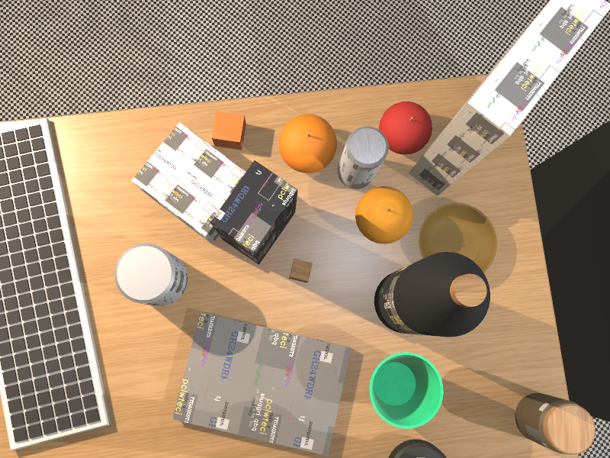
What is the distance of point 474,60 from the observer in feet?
6.137

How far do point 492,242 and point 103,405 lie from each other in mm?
573

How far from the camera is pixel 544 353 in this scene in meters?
0.882

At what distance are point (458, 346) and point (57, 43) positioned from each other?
150.5cm

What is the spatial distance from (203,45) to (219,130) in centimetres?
107.1

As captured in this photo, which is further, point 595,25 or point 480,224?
point 480,224

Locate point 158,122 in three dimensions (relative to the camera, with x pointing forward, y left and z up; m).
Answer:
(0.911, 0.212, 0.153)

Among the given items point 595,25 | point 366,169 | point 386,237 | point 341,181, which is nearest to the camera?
point 595,25

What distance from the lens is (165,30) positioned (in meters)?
1.851

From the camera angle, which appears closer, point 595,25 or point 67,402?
point 595,25

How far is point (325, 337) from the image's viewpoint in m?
0.874

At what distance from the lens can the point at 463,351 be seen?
878mm

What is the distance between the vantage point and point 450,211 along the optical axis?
0.893 metres

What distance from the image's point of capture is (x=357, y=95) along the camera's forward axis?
92.8 cm

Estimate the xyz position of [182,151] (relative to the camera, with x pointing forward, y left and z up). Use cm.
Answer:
(82.7, 16.0, 10.1)

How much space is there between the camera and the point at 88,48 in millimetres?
1834

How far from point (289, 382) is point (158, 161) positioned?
341 millimetres
